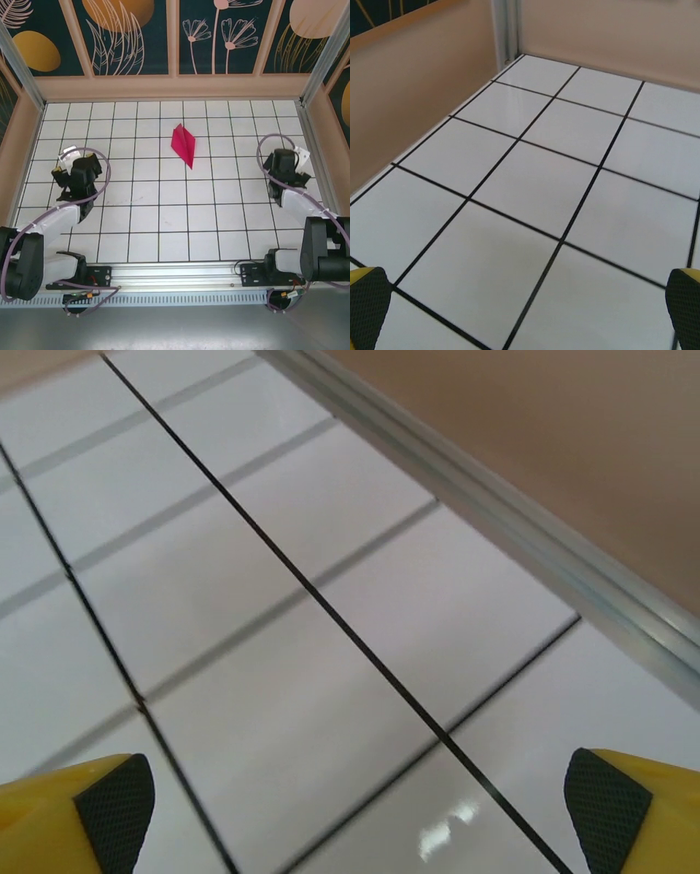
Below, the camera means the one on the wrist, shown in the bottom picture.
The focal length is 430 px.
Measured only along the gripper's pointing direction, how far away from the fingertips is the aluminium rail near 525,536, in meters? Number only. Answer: 0.163
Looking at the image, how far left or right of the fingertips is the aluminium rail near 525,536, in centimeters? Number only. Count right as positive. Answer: 9.4
